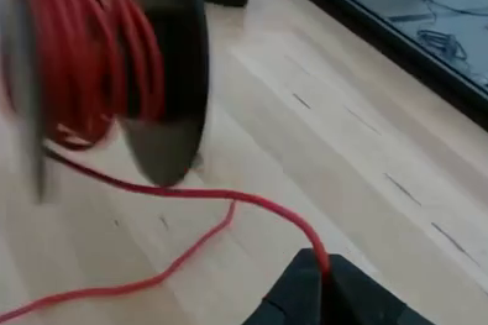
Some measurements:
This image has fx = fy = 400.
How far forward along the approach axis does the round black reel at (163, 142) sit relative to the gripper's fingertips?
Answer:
9 millimeters.
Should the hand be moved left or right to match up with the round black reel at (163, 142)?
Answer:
Left.
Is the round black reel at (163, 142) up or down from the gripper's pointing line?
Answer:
Up.
